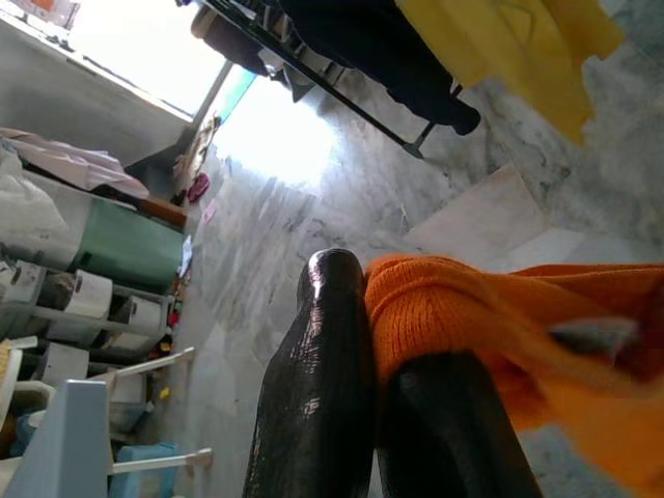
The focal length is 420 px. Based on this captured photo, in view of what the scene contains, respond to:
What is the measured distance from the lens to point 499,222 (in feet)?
3.098

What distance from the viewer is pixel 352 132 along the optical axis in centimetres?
150.3

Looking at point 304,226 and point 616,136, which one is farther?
point 304,226

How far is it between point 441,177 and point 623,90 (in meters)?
0.428

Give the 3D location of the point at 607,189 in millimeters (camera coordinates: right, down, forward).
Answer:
(529, -111, 806)

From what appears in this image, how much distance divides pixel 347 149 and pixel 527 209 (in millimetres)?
746

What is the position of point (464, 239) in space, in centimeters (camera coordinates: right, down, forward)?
(30.8, -1.8, 99.9)

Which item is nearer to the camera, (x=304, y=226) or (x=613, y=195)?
(x=613, y=195)

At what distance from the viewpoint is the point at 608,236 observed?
777 mm

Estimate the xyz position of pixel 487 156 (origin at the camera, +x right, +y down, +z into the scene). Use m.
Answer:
(0.375, -0.224, 1.031)

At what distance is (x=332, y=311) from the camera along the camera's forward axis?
0.204 feet

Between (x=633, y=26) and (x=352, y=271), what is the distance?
1.124 meters

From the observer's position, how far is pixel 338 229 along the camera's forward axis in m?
1.375

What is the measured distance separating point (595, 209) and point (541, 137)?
220 millimetres

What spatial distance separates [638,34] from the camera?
86.4cm

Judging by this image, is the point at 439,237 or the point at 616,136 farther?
the point at 439,237

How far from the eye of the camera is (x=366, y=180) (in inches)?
53.20

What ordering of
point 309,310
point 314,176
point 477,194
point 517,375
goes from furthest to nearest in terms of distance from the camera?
point 314,176, point 477,194, point 517,375, point 309,310

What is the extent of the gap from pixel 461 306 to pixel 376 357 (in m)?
0.015

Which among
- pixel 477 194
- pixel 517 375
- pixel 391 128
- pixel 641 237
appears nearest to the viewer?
pixel 517 375

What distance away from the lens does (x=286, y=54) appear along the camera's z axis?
107.5cm

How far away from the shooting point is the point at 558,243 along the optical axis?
0.836m

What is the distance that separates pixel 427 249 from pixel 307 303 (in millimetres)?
1034
